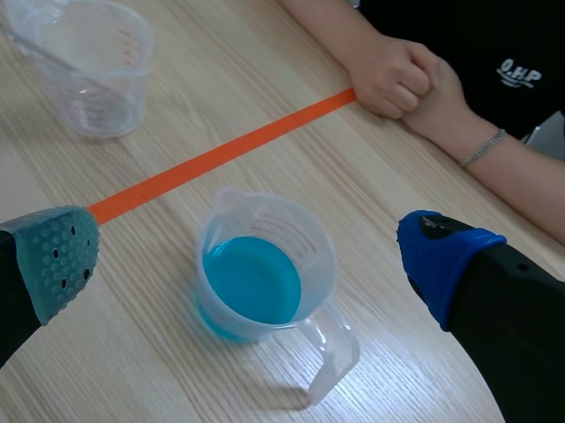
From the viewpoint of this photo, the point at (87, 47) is 32.9 centimeters away.
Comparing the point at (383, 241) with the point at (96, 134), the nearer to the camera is the point at (96, 134).
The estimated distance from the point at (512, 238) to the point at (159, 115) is 43.1 centimeters.
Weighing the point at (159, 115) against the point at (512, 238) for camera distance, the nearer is the point at (159, 115).
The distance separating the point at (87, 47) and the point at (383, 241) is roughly 33.6 centimeters.
